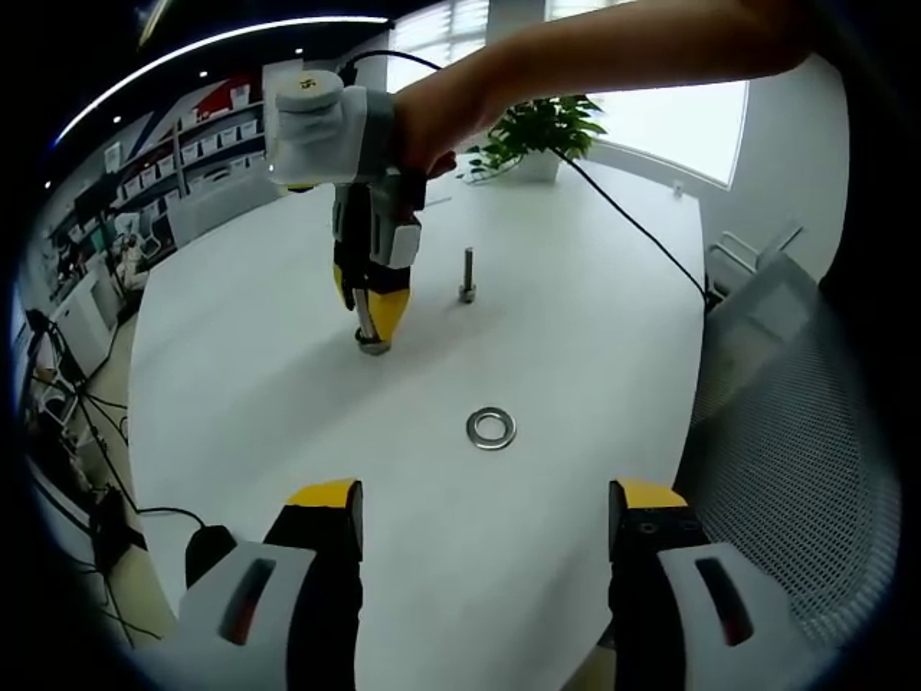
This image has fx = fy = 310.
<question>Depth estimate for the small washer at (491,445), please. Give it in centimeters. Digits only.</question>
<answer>20.8</answer>
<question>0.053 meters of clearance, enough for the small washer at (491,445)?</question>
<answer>Yes.</answer>
